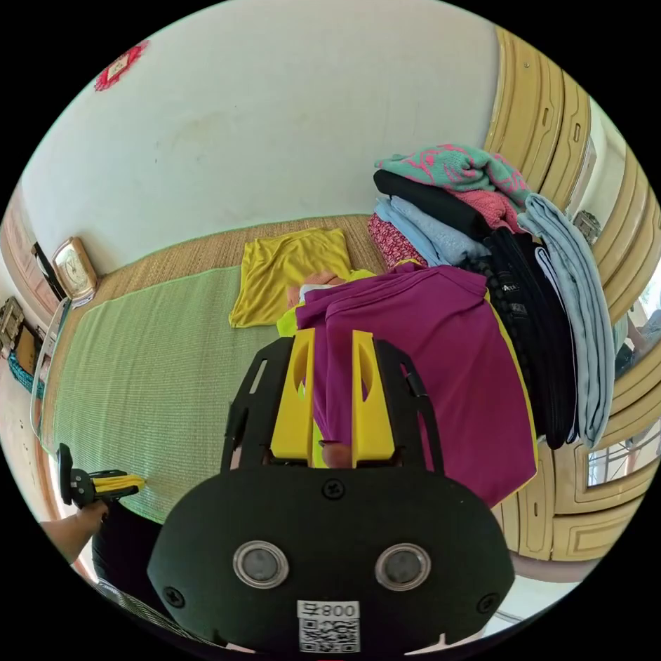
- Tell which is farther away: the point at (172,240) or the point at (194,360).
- the point at (172,240)
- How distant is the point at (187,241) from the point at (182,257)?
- 12.7 cm
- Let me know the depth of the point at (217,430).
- 33.0 cm
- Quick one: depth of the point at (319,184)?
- 63.4 cm
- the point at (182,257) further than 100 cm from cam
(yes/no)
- no
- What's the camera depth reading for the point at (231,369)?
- 40.6 cm
